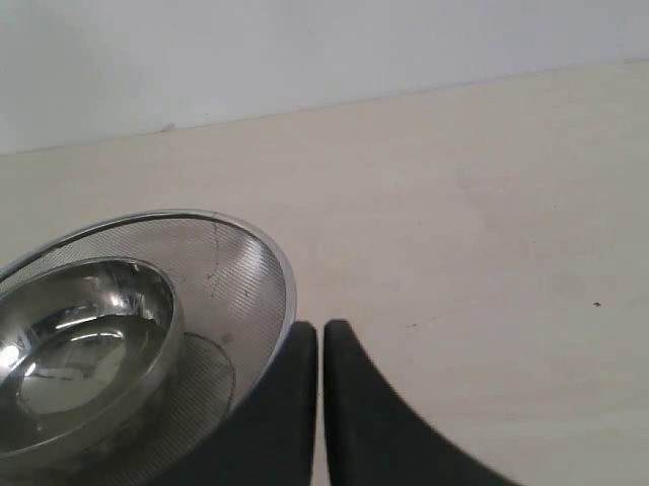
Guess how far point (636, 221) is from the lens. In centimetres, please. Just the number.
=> 39.3
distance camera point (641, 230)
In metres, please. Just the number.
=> 0.384
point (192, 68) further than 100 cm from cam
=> no
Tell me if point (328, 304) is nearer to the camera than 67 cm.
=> yes
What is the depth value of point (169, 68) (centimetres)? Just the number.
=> 64.0
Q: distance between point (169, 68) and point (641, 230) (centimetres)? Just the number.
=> 54.5
